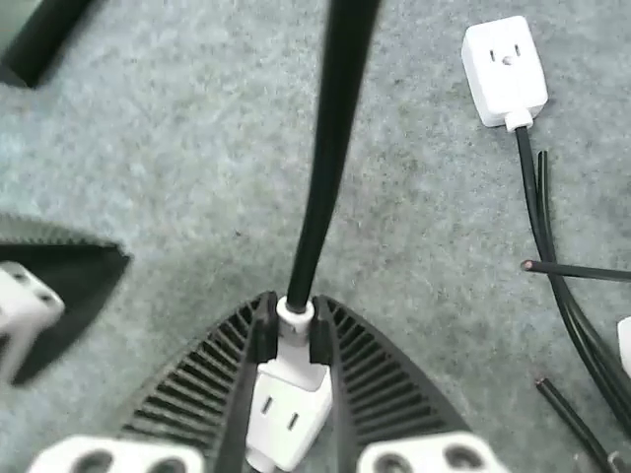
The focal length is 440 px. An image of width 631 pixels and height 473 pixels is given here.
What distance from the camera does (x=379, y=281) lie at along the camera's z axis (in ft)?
0.672

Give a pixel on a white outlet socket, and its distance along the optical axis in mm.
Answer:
(505, 69), 215 mm

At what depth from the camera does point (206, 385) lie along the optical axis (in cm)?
9.1

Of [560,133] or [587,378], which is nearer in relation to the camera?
[587,378]

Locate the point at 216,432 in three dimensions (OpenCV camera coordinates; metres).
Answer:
(-0.020, 0.035, 0.080)

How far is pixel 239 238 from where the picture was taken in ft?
0.729

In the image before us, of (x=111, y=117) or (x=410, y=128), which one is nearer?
(x=410, y=128)

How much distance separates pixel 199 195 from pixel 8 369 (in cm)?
13.2

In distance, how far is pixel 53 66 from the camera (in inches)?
11.21

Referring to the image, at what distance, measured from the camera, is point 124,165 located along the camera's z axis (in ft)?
0.814

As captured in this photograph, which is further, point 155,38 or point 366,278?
point 155,38

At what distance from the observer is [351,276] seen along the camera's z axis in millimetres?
207

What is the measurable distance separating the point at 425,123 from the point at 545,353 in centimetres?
12.4

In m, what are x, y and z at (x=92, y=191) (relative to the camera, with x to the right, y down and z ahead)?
(-0.127, -0.025, 0.244)

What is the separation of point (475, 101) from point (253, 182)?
0.123m

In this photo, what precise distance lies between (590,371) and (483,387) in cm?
4.2

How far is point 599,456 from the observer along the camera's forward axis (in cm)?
16.8

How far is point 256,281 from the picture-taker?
212mm
